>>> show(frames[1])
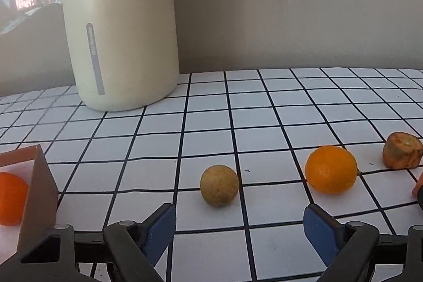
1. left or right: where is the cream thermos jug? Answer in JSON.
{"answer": "left"}
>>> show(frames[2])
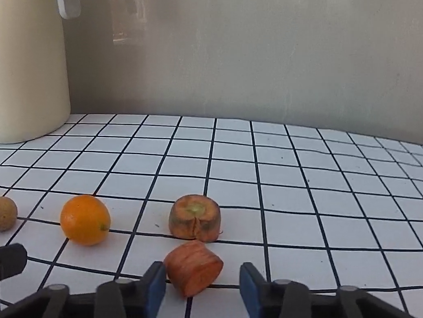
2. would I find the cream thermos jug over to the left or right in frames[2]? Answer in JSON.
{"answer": "left"}
